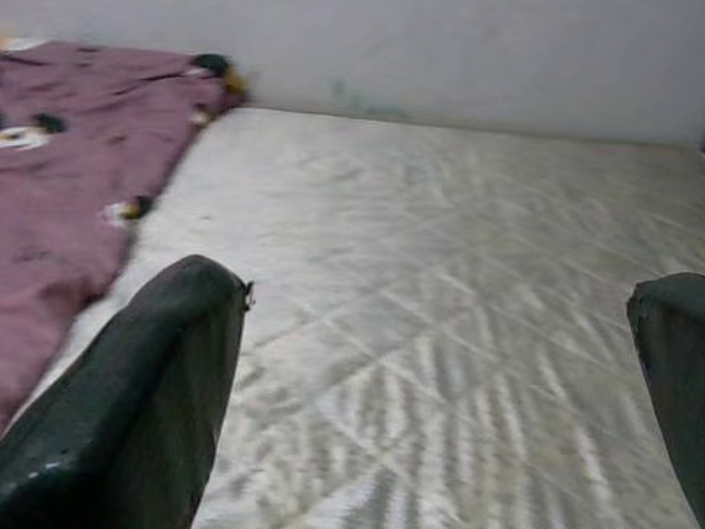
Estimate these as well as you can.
Operator: Let me know the depth of pixel (x=429, y=445). No need to be exact. Answer in a sentence.
Robot: In camera coordinates, pixel (x=429, y=445) has a depth of 0.54 m.
Operator: what's the real distance pixel (x=336, y=180) to pixel (x=21, y=239)
No need to be exact. Answer in a sentence.
Robot: Pixel (x=336, y=180) and pixel (x=21, y=239) are 0.46 m apart.
Operator: Verify: pixel (x=0, y=430) has smaller depth from the camera than pixel (x=90, y=188).
Robot: yes
Operator: Estimate how far from the lens pixel (x=250, y=526) is. No need to be exact. Answer in a sentence.
Robot: Pixel (x=250, y=526) has a depth from the camera of 0.46 m.
Operator: Say whether pixel (x=336, y=180) is located less than 2 m from the camera that shot this.
Robot: yes
Operator: Is pixel (x=603, y=287) less than 2 m away from where the picture was taken?
Robot: yes
Operator: Depth estimate for pixel (x=21, y=239), please. No need to be exact. Answer in a sentence.
Robot: Measured from the camera, pixel (x=21, y=239) is 0.74 m away.
Operator: How far is pixel (x=0, y=430) located from pixel (x=603, y=287)? No need to be exact. Answer in a sentence.
Robot: In the real scene, pixel (x=0, y=430) and pixel (x=603, y=287) are separated by 0.69 m, point to point.
